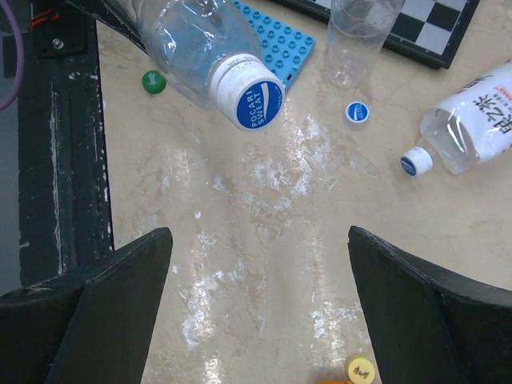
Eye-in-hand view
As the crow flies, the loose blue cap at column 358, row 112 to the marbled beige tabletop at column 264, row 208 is 166 millimetres.
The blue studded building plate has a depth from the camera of 407 millimetres.
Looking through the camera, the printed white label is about 323 millimetres away.
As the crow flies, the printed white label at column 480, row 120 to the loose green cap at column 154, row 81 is 385 millimetres.
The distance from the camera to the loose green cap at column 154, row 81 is 410 millimetres.
